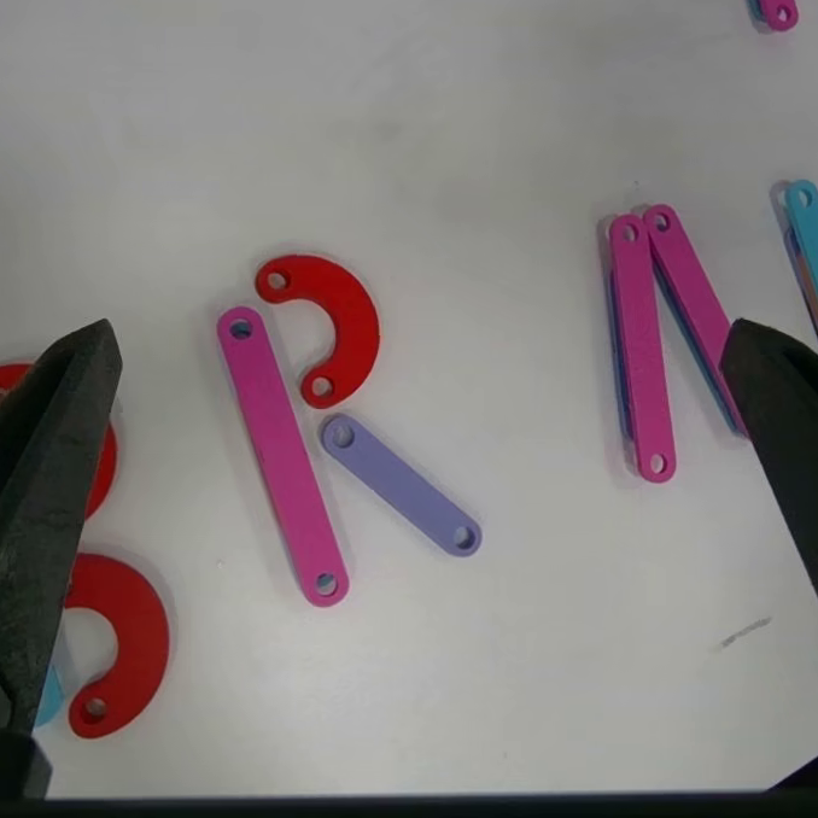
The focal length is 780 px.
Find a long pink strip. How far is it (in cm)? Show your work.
Position in the image: (629, 231)
Opposite edges: (624, 215), (656, 482)
Apparent size = sqrt((656 - 624)**2 + (482 - 215)**2) = 269 px
True size ~ 13.1 cm
Depth = focal length * true size / apparent size = 780 * 13.1 / 269 = 38.0 cm
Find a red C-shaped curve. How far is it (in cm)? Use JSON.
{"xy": [302, 276], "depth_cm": 34.4}
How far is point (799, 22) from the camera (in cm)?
43.3
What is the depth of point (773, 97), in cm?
42.3
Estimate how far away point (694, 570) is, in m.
0.38
